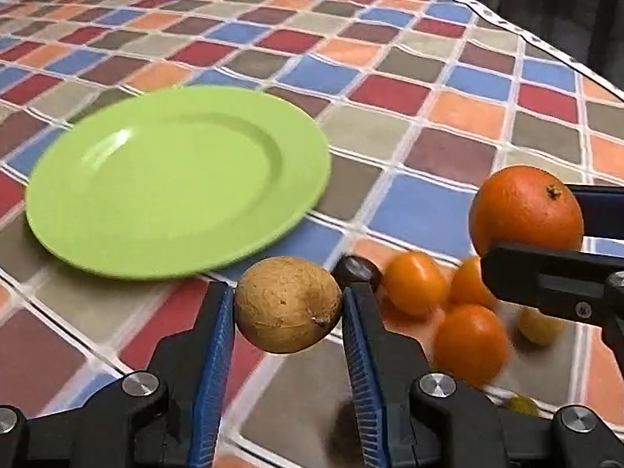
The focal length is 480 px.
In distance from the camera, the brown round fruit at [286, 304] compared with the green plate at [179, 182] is closer.
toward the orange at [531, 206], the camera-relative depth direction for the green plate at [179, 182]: closer
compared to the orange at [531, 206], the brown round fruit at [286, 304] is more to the left in this shot.
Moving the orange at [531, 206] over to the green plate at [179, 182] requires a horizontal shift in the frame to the left.
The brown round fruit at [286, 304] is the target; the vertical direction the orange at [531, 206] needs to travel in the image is down.
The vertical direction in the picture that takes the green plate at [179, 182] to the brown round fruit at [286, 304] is down.
